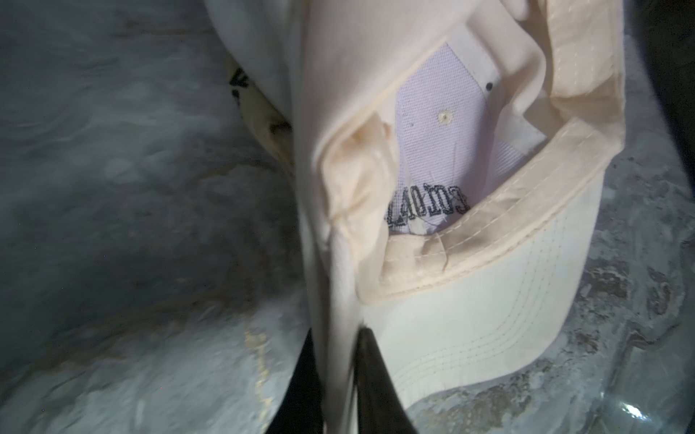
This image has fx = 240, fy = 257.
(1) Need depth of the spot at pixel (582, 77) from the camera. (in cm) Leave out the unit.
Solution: 16.5
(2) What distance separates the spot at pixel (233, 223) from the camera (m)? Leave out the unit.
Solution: 0.127
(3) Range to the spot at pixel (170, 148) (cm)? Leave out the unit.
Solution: 12.1
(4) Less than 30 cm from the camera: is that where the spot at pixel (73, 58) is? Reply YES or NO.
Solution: YES
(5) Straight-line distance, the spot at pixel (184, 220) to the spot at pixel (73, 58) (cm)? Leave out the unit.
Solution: 8.4
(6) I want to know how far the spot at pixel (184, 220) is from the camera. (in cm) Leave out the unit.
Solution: 12.1
